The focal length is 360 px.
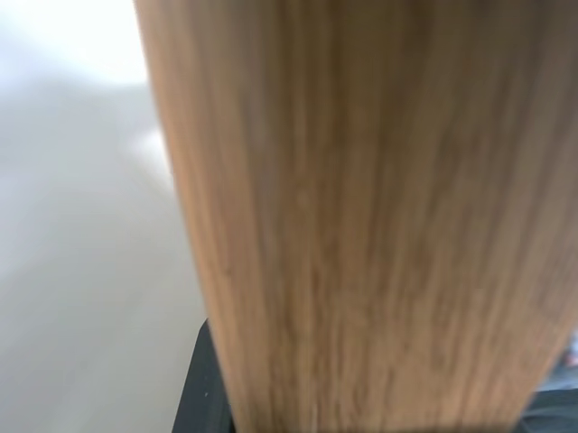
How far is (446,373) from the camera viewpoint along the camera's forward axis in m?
0.061

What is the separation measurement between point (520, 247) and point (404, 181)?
0.021 m

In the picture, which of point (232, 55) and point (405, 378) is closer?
point (232, 55)

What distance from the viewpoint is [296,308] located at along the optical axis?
0.057 meters

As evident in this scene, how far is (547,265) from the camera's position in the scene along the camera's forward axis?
5.2 centimetres

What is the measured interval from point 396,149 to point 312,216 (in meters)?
0.014

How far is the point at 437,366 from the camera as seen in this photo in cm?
6.1

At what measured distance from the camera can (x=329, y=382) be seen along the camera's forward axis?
63 mm

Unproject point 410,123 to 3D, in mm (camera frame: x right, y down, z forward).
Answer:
(15, -12, 44)

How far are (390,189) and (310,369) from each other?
0.035m

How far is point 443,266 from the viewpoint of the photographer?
0.171ft

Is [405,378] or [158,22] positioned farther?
[405,378]

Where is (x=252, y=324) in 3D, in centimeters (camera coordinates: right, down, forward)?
(-0.6, 1.8, 6.0)

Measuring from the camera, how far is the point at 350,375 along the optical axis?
62mm

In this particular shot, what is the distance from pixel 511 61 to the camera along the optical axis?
0.040 metres

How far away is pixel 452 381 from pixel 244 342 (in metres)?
0.037

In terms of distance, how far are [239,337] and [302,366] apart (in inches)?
0.48

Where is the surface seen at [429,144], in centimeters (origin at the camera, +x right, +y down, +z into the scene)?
(1.8, -0.9, 4.5)

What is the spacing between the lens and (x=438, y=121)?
0.143ft

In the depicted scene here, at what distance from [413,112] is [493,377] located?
0.163 feet
